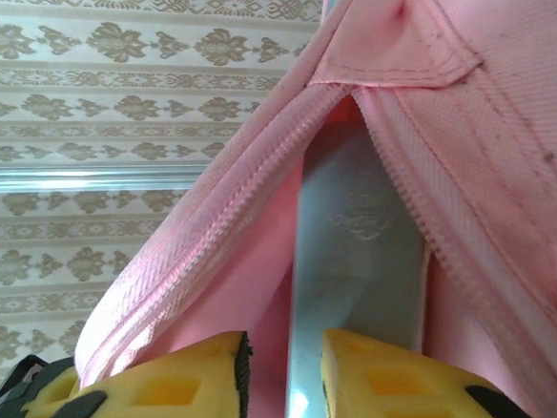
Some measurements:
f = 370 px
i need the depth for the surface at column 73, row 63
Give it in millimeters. 504mm
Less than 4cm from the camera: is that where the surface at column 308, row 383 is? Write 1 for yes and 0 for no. 0
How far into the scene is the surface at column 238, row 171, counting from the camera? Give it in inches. 3.0in
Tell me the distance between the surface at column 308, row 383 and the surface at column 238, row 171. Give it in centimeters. 5.8cm
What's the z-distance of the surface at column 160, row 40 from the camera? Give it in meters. 0.479m
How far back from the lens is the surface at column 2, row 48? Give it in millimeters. 469mm
